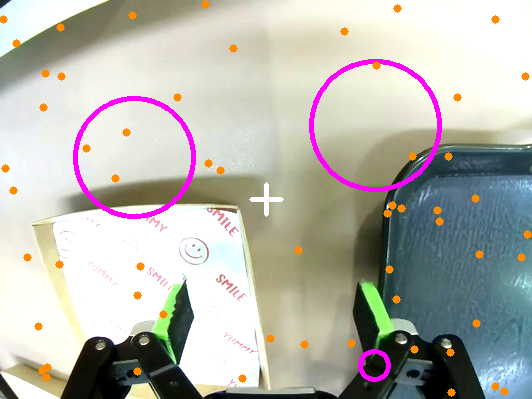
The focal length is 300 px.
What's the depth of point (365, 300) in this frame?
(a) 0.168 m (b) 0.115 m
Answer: b
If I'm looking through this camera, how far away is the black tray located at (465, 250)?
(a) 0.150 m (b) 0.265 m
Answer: a
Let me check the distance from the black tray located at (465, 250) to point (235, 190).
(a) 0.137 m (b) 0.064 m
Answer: a
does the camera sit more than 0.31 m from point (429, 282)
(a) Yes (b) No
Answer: b
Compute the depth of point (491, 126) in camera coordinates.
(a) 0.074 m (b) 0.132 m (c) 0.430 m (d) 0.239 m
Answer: b
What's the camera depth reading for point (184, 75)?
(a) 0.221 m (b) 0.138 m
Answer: b
